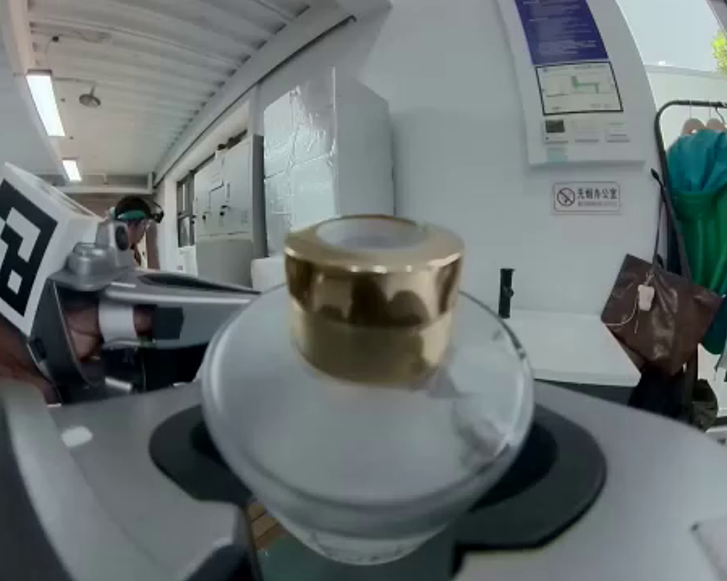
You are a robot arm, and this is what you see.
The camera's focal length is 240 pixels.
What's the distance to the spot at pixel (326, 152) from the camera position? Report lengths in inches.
27.9 in from the camera.
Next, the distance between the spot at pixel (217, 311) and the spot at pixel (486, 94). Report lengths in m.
About 1.117 m apart.
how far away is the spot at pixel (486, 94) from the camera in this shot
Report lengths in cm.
About 70.8 cm from the camera.
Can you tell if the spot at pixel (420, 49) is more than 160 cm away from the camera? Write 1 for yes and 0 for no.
0
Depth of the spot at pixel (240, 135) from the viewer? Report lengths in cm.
224.7 cm from the camera.
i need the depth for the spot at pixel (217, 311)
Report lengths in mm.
Its depth is about 141 mm.
